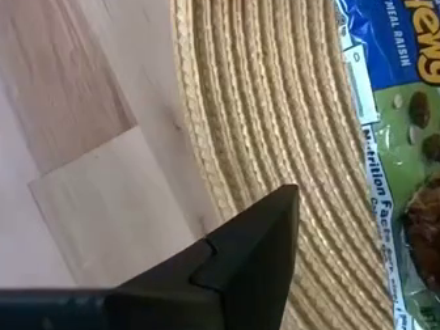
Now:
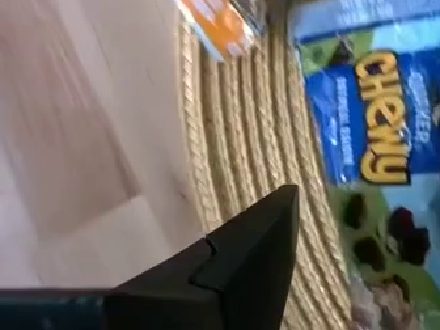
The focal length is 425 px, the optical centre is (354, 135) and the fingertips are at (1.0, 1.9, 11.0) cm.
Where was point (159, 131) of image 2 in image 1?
[153, 67]
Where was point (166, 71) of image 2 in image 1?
[163, 8]
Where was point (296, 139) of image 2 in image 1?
[284, 70]
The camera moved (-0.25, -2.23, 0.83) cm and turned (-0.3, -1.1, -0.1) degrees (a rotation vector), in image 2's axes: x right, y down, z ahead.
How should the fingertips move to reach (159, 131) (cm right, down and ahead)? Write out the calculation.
Same point in image 1: (153, 67)
Lens distortion: small
Corrected for the turn = (153, 67) rotated by (0.3, 1.1, 0.1) degrees = (163, 65)
Parallax in y = 65 - 131 = -66 px
Pixels from centre = 65 - 135 = -70 px
Depth = (focal length * move down - pixels from centre * move ahead) / parallax = (425 * (-2.23) - (-70) * 0.83) / (-66) = (-947.75 - (-58.1)) / (-66) = -889.65 / (-66) = 13.5 cm
Right of the camera = (x - centre x) * depth / focal length = (159 - 354) * 13.5 / 425 = -6.2 cm
Down from the camera = (y - centre y) * depth / focal length = (131 - 135) * 13.5 / 425 = -0.1 cm
Offset = (right, down, depth) - fingertips = (-6.2, -0.1, 13.5) - (1.0, 1.9, 11.0) = (-7.2, -2.0, 2.5) cm
If I closed now, would that point be between the fingertips? no
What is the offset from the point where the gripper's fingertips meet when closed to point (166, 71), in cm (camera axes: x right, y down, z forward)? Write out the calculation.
Same point in image 1: (163, 8)
Lens distortion: small
Corrected for the turn = (163, 8) rotated by (0.3, 1.1, 0.1) degrees = (173, 6)
Parallax in y = 6 - 71 = -65 px
Pixels from centre = 6 - 135 = -129 px
Depth = (focal length * move down - pixels from centre * move ahead) / parallax = (425 * (-2.23) - (-129) * 0.83) / (-65) = (-947.75 - (-107.07)) / (-65) = -840.68 / (-65) = 12.9 cm
Right of the camera = (x - centre x) * depth / focal length = (166 - 354) * 12.9 / 425 = -5.7 cm
Down from the camera = (y - centre y) * depth / focal length = (71 - 135) * 12.9 / 425 = -1.9 cm
Offset = (right, down, depth) - fingertips = (-5.7, -1.9, 12.9) - (1.0, 1.9, 11.0) = (-6.7, -3.8, 1.9) cm
If I closed now, would that point be between the fingertips? no
